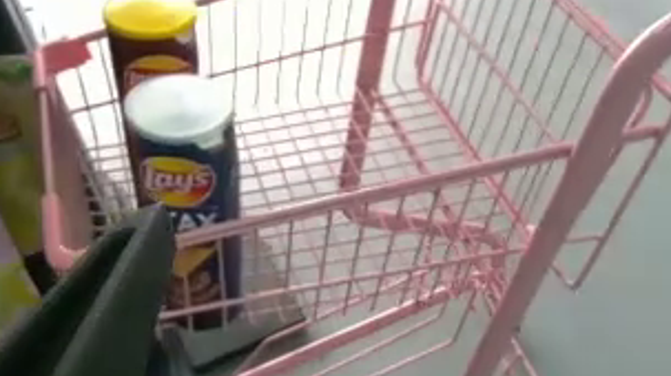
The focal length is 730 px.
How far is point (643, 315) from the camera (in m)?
1.384
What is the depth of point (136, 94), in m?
0.463
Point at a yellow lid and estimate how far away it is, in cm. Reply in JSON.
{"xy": [142, 18], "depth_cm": 53.6}
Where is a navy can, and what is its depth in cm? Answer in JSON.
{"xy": [178, 109], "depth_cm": 45.9}
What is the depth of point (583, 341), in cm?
134.3
